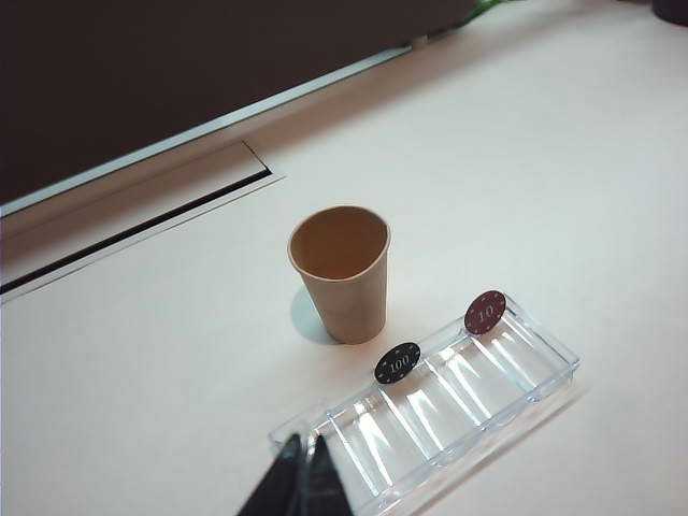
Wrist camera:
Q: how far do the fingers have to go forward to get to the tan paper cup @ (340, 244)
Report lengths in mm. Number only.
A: 281
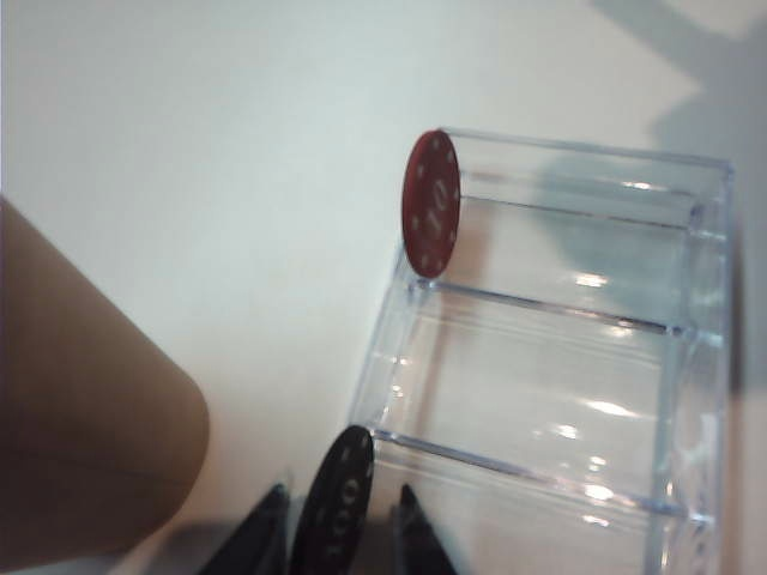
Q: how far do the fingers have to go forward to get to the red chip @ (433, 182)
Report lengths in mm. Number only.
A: 69
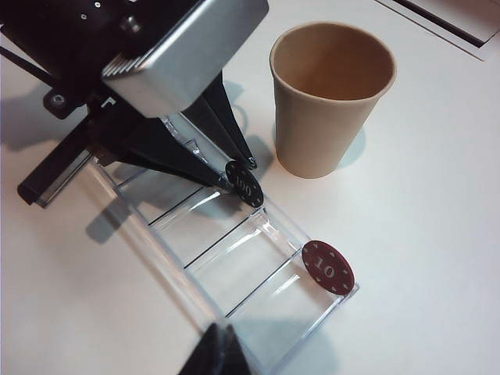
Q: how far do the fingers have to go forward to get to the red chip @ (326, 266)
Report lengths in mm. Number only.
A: 100
